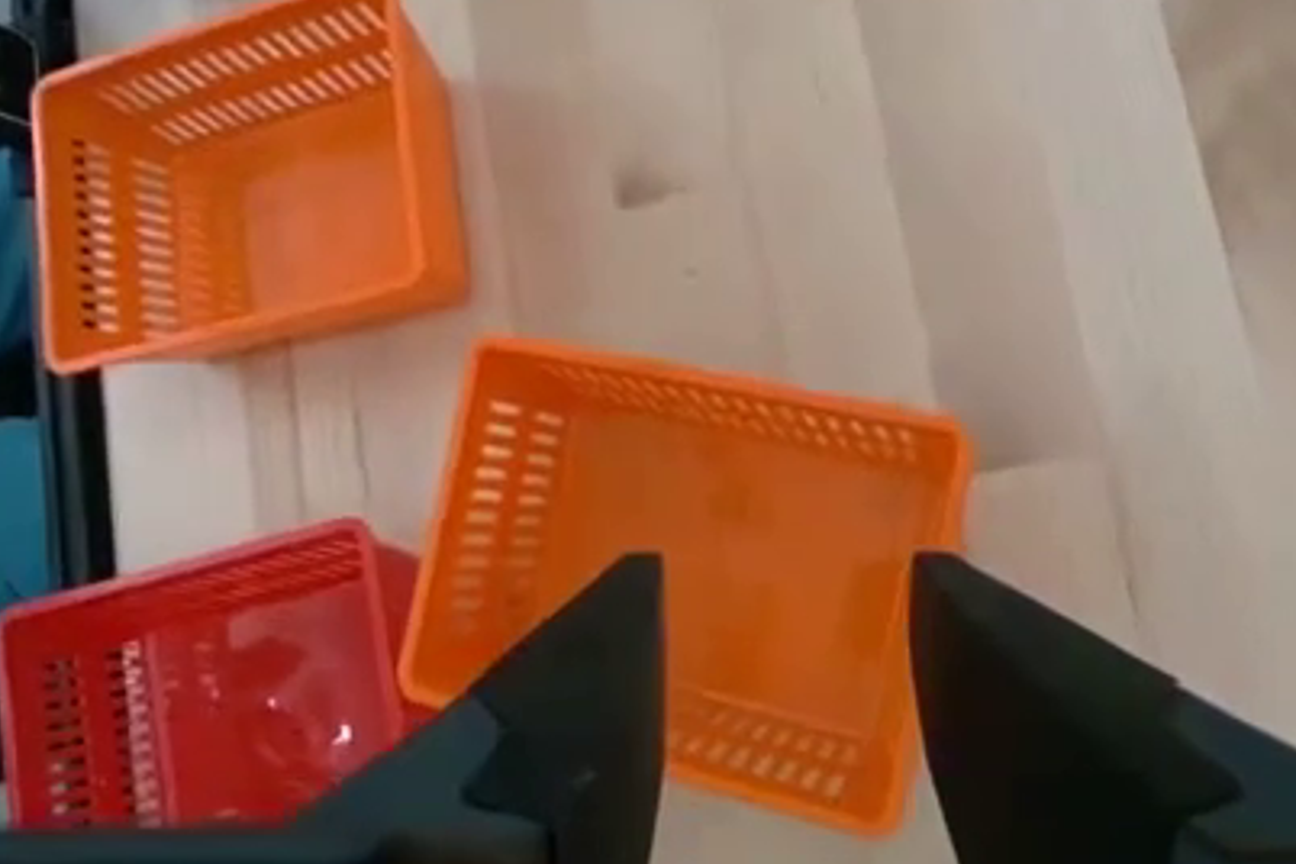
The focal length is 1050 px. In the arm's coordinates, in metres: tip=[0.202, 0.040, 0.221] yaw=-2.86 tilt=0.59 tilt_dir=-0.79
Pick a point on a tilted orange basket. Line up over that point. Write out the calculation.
Tilted orange basket: pixel (688, 575)
Spot straight below the gripper: (962, 599)
Offset right in the image ≈ -0.090 m
Offset up in the image ≈ 0.007 m
Image right, in the arm's axes = (cos(yaw), sin(yaw)) = (cos(-2.86), sin(-2.86)) = (-0.961, -0.278)
Image up, in the arm's axes = (-sin(yaw), cos(yaw)) = (0.278, -0.961)
Move = offset right · image right + offset up · image up = -0.090 · (-0.961, -0.278) + 0.007 · (0.278, -0.961) = (0.088, 0.018) m
Target = tip + move = (0.202, 0.040) + (0.088, 0.018) = (0.290, 0.058) m
Distance to move = √(0.088² + 0.018²) = 0.090 m
Lined up to begin with (within 0.02 m)? 0.090 ≥ 0.02, so no
